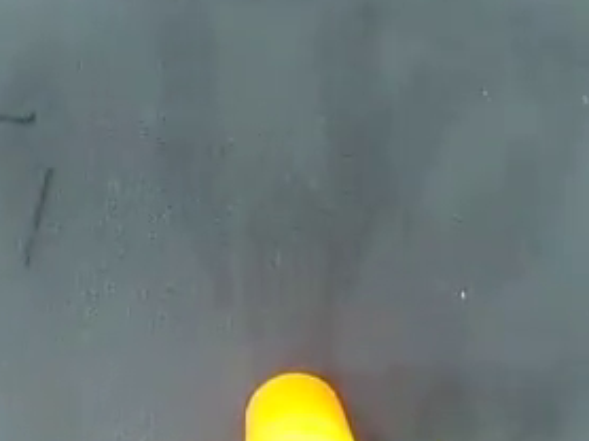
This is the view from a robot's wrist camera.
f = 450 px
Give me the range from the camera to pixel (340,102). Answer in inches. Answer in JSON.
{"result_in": 6.0}
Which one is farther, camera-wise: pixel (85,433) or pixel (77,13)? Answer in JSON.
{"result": "pixel (77,13)"}
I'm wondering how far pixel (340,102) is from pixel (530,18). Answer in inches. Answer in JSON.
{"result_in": 3.8}
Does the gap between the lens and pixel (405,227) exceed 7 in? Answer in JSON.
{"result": false}
